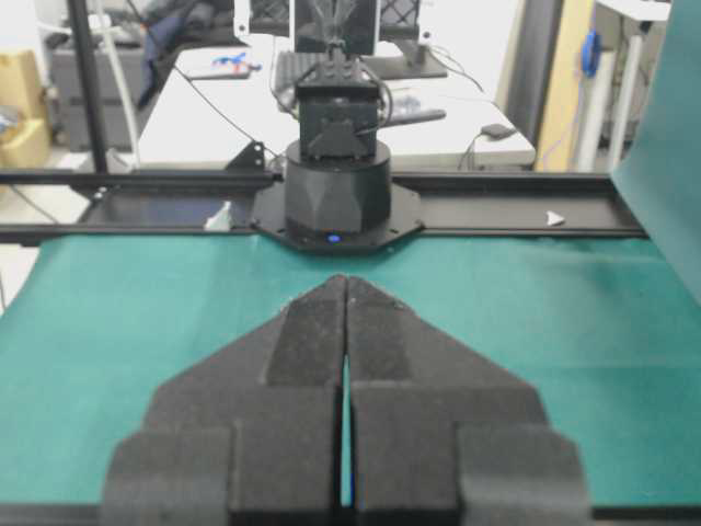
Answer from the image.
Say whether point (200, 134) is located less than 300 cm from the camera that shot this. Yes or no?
Yes.
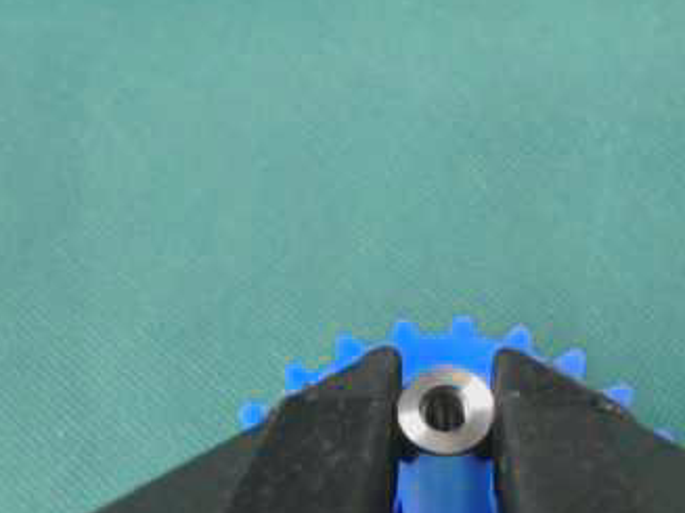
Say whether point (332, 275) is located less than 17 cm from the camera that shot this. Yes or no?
No.
